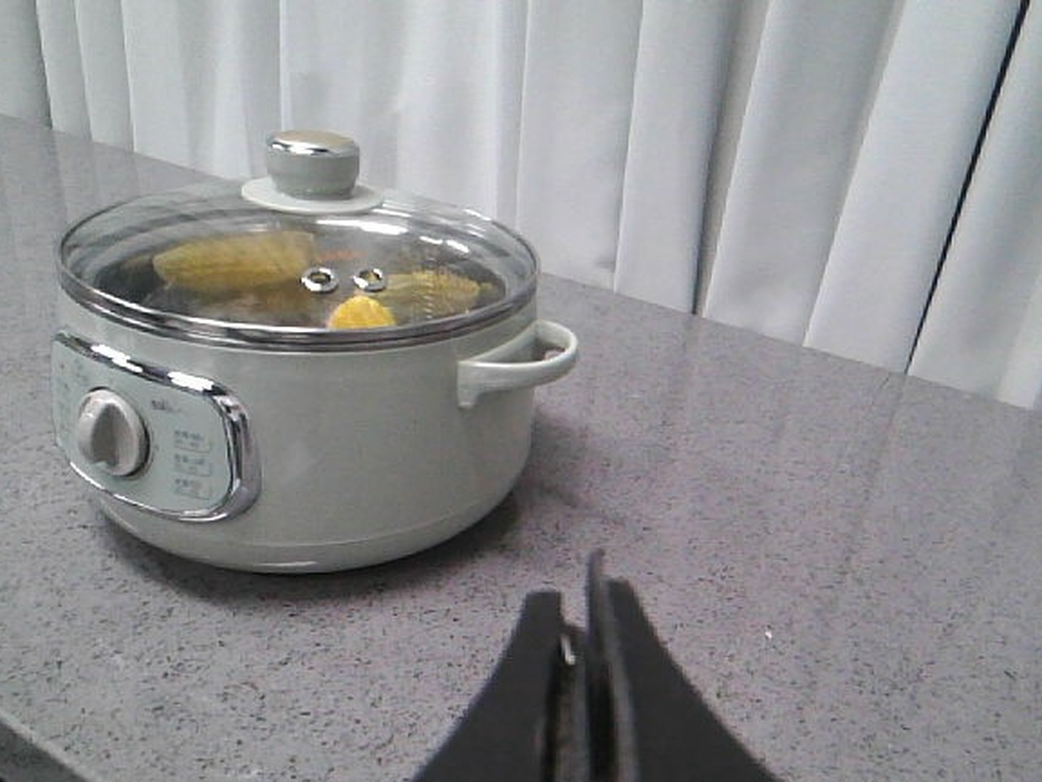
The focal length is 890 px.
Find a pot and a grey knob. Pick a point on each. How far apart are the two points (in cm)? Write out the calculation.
Pot: at (354, 454), depth ~ 39.9 cm
Grey knob: at (313, 163), depth ~ 44.2 cm
Gap in the image plane ~ 14.5 cm
Depth gap = 44.2 - 39.9 = 4.3 cm
Straight-line distance = sqrt(gap in the image plane**2 + depth gap**2) = sqrt(14.5**2 + 4.3**2) = 15.1 cm
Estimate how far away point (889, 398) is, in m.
0.728
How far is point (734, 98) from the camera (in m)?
0.772
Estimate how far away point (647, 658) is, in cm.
9.3
